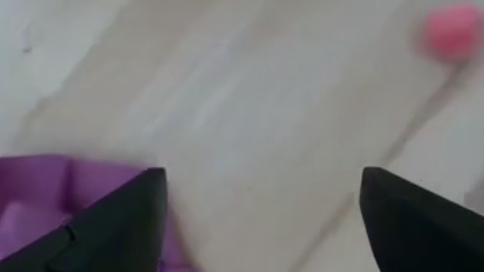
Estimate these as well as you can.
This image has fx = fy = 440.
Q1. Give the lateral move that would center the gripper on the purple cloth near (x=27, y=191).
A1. 124mm to the left

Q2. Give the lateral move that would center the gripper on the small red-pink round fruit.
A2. 110mm to the right

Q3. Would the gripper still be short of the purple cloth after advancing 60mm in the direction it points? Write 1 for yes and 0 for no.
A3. 1

